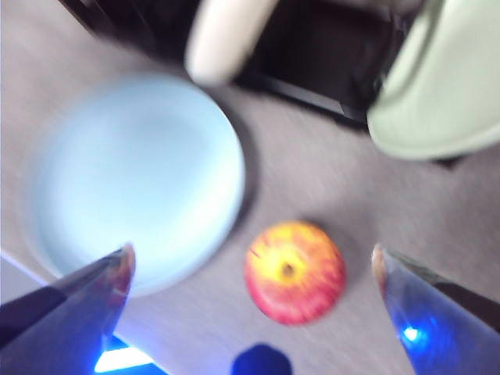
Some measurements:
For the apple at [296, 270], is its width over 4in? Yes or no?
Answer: No
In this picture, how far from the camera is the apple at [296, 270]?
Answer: About 22.9cm
